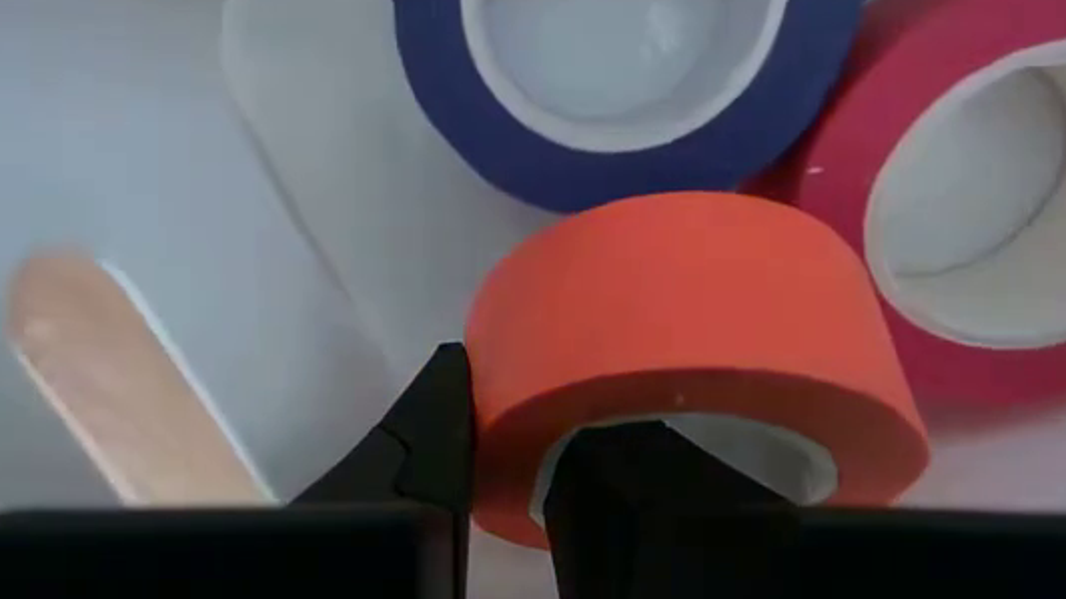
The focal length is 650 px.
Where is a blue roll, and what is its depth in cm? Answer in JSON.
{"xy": [564, 177], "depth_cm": 9.3}
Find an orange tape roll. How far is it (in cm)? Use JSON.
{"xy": [680, 309], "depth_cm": 6.9}
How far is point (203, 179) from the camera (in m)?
0.129
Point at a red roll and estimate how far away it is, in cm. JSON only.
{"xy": [938, 165], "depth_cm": 10.1}
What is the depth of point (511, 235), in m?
0.124
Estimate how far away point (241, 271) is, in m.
0.135
